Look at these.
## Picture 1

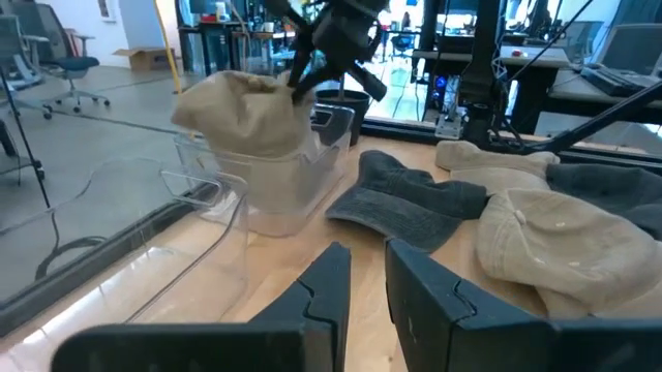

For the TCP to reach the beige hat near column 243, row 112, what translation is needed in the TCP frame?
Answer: 11.4 cm left, 0.9 cm up and 29.0 cm forward, gripper frame.
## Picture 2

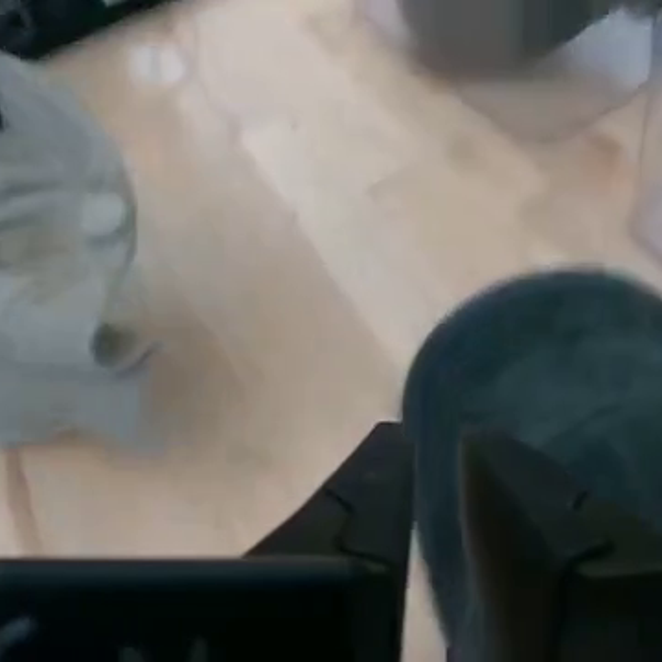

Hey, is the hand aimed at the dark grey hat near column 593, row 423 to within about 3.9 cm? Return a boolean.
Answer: false
